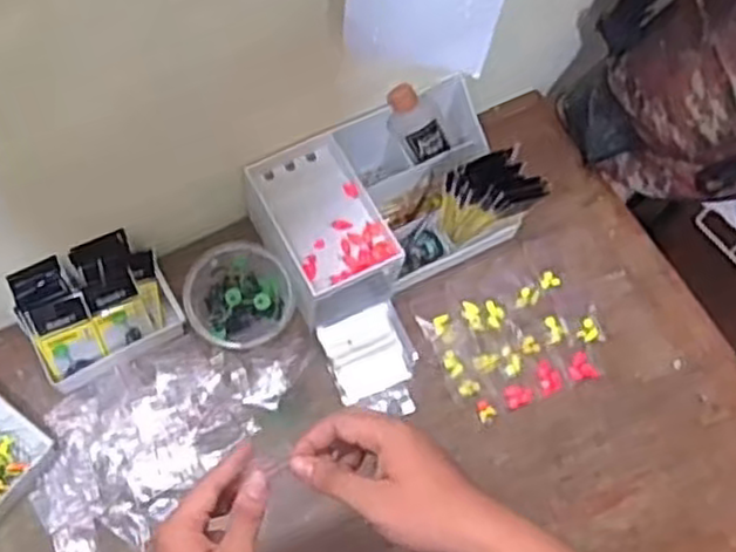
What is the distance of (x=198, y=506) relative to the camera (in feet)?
1.787

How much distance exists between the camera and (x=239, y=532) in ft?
1.774

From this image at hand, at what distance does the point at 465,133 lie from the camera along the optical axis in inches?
32.80

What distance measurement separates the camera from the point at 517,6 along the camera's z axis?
0.874 metres

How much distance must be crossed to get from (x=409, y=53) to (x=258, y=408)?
35.7cm

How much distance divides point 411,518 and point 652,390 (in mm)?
375

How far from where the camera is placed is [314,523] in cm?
73.7

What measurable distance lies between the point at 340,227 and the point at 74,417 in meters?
0.303

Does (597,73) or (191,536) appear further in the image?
(597,73)

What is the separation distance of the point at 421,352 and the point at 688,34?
13.68 inches

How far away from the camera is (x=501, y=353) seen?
811 mm

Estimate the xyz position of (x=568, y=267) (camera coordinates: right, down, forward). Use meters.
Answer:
(0.190, -0.007, 0.855)

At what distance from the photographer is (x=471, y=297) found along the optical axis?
2.707 ft

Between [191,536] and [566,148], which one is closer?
[191,536]

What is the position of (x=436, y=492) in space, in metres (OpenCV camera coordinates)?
(0.040, 0.138, 0.536)

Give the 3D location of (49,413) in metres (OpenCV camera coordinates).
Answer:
(-0.299, 0.129, 0.737)

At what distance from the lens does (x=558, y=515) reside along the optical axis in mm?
768

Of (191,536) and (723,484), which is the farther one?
(723,484)

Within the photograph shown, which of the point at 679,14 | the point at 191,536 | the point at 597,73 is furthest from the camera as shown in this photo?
the point at 597,73

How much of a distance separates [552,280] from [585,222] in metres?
0.084

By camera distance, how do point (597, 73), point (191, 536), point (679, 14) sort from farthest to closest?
1. point (597, 73)
2. point (679, 14)
3. point (191, 536)

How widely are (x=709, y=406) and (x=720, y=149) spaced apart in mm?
244

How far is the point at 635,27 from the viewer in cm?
80.1
